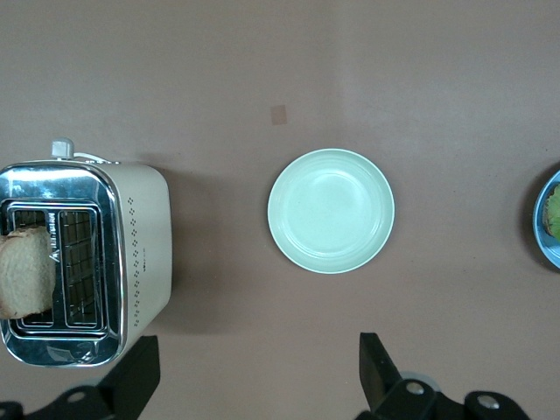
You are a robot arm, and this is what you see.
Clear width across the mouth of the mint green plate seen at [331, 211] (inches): 7.2
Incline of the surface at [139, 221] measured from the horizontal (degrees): 88
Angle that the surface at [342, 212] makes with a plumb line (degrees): 89
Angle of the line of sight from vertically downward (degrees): 7
